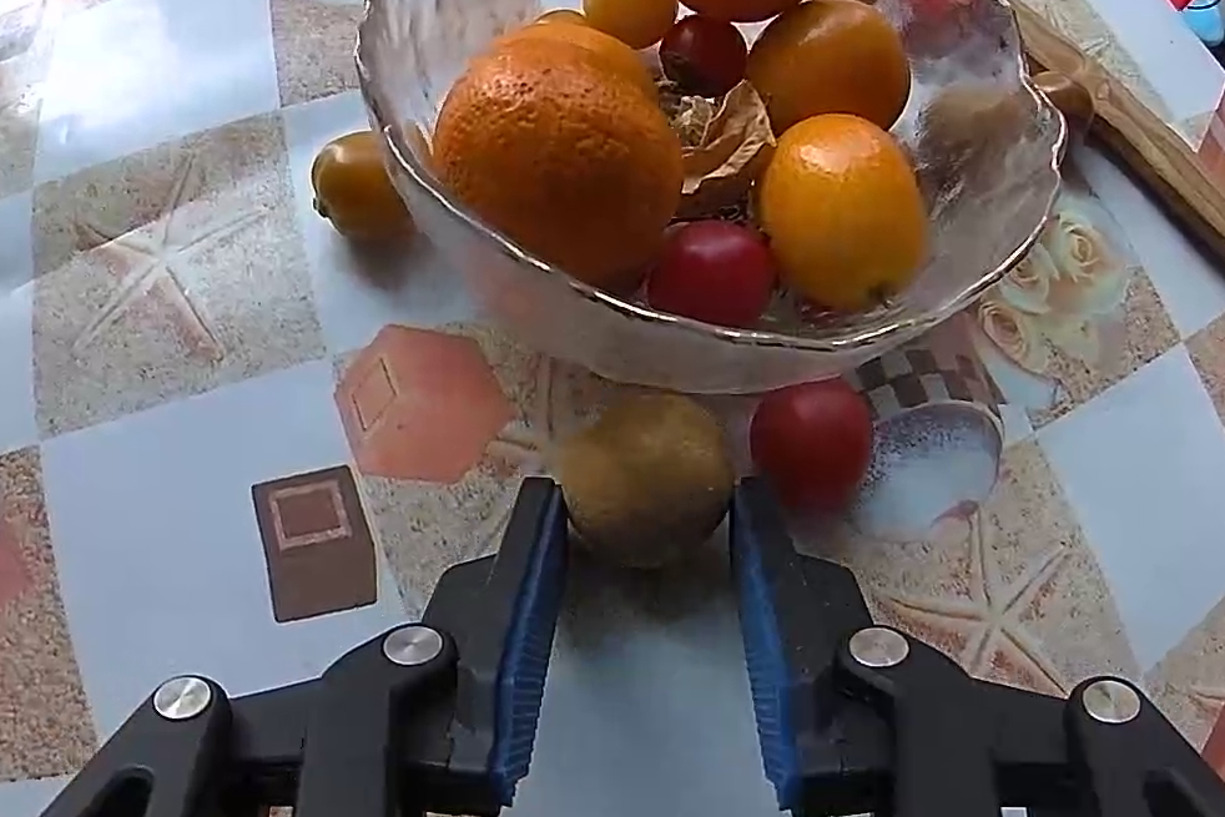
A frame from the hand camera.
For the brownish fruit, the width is 2.8 centimetres.
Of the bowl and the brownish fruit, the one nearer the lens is the brownish fruit.
